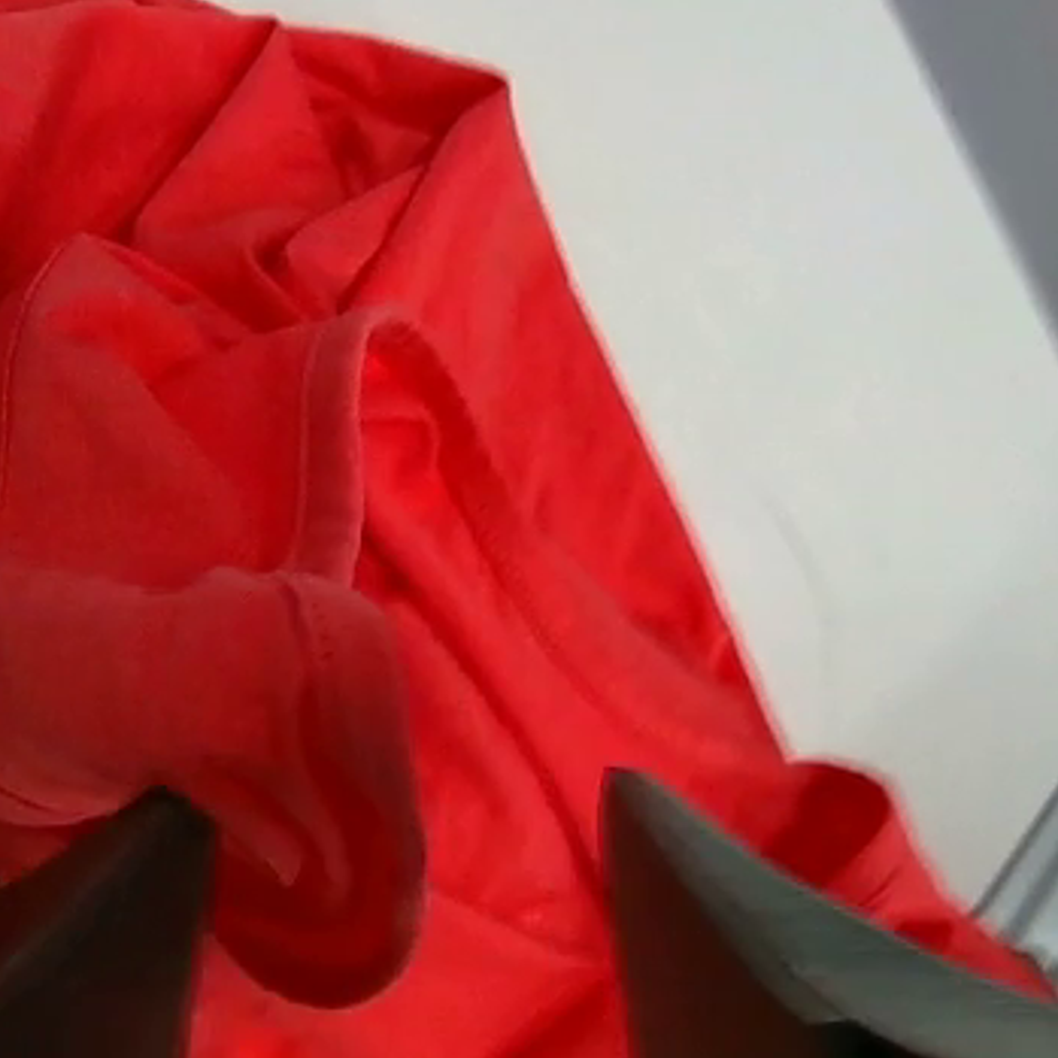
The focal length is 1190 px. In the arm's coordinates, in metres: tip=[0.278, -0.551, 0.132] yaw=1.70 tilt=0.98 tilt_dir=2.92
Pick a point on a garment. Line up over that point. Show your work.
Garment: pixel (22, 389)
Spot straight below the gripper: (349, 783)
Error right in the image: about -0.037 m
Error up in the image: about 0.060 m
Image right, in the arm's axes = (cos(yaw), sin(yaw)) = (cos(1.70), sin(1.70)) = (-0.129, 0.992)
Image up, in the arm's axes = (-sin(yaw), cos(yaw)) = (-0.992, -0.129)
Move = error right * image right + error up * image up = -0.037 * (-0.129, 0.992) + 0.060 * (-0.992, -0.129) = (-0.055, -0.044) m
Goal = tip + move = (0.278, -0.551) + (-0.055, -0.044) = (0.223, -0.595) m
Length of the move = sqrt((-0.055)^2 + (-0.044)^2) = 0.070 m
Lined up to begin with (within 0.02 m)? 0.070 >= 0.02, so no
